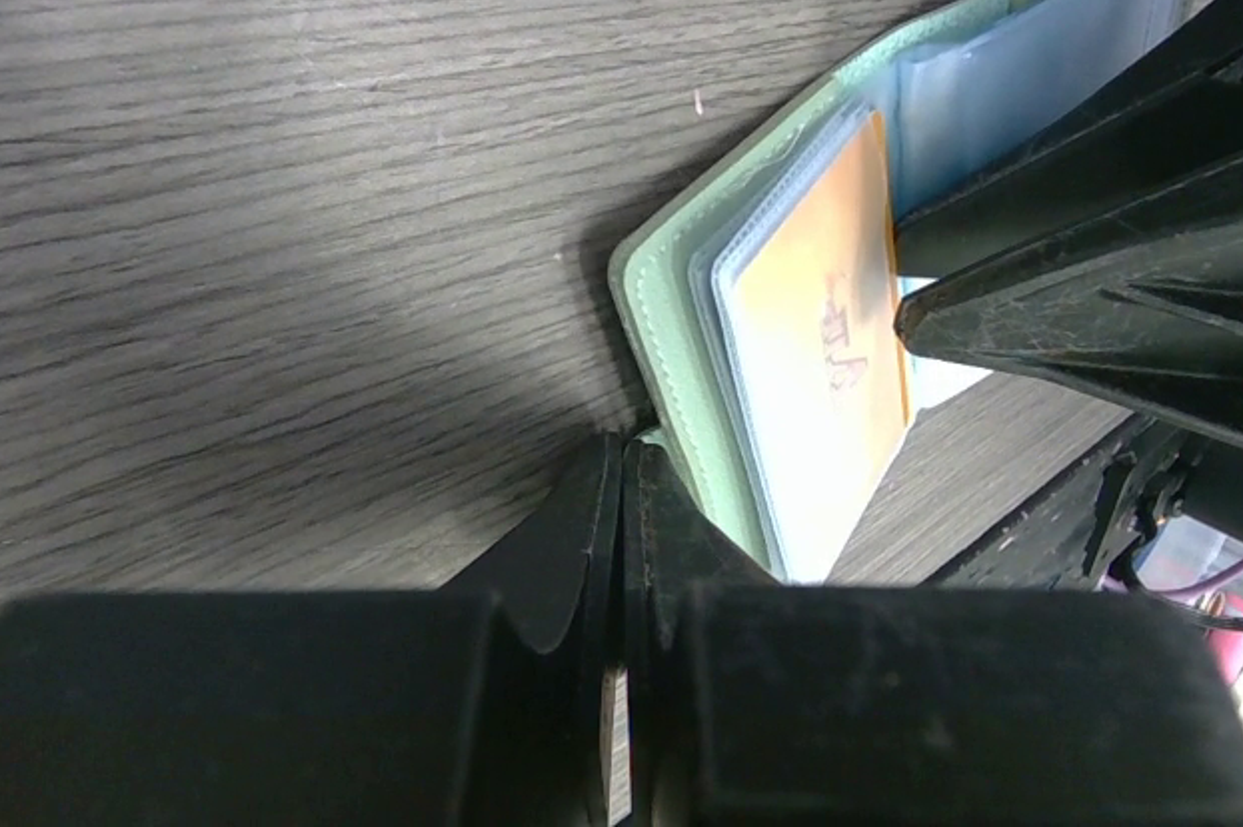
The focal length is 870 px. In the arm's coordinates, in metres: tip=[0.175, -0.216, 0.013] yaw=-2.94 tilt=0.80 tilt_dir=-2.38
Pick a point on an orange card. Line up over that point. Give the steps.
Orange card: at (816, 338)
Spot straight below the gripper: (602, 447)
Error right in the picture ≈ 0.043 m
Error up in the picture ≈ 0.012 m
Picture right, in the arm's axes = (cos(yaw), sin(yaw)) = (cos(-2.94), sin(-2.94)) = (-0.980, -0.200)
Picture up, in the arm's axes = (-sin(yaw), cos(yaw)) = (0.200, -0.980)
Move = error right · picture right + error up · picture up = 0.043 · (-0.980, -0.200) + 0.012 · (0.200, -0.980) = (-0.040, -0.020) m
Target = tip + move = (0.175, -0.216) + (-0.040, -0.020) = (0.135, -0.236) m
Distance to move = √((-0.040)² + (-0.020)²) = 0.045 m
Lined up already (within 0.02 m)? 0.045 ≥ 0.02, so no
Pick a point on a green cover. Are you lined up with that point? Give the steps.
Green cover: at (662, 318)
Spot straight below the gripper: (602, 447)
Error right in the picture ≈ 0.007 m
Error up in the picture ≈ 0.026 m
Picture right, in the arm's axes = (cos(yaw), sin(yaw)) = (cos(-2.94), sin(-2.94)) = (-0.980, -0.200)
Picture up, in the arm's axes = (-sin(yaw), cos(yaw)) = (0.200, -0.980)
Move = error right · picture right + error up · picture up = 0.007 · (-0.980, -0.200) + 0.026 · (0.200, -0.980) = (-0.002, -0.027) m
Target = tip + move = (0.175, -0.216) + (-0.002, -0.027) = (0.173, -0.243) m
Distance to move = √((-0.002)² + (-0.027)²) = 0.027 m
Lined up (within 0.02 m)? 0.027 ≥ 0.02, so no
